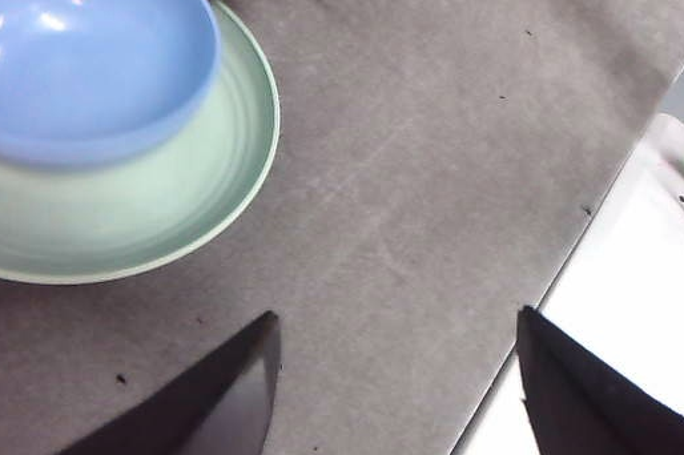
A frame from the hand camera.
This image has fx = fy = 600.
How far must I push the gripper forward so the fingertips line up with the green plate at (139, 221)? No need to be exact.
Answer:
Something like 0.17 m.
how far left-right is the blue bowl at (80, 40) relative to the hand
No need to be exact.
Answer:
For the blue bowl at (80, 40): 0.16 m to the left.
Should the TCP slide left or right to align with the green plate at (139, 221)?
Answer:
It's left for the green plate at (139, 221).
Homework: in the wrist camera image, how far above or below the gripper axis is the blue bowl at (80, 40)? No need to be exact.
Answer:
Estimate: 0.03 m up.
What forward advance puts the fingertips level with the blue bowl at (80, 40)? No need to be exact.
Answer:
Estimated 0.21 m.
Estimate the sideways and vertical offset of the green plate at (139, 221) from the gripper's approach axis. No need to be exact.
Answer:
To center the green plate at (139, 221) on the tool axis, the gripper moves 0.13 m to the left and 0.05 m down.
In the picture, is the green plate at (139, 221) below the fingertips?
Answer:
No.
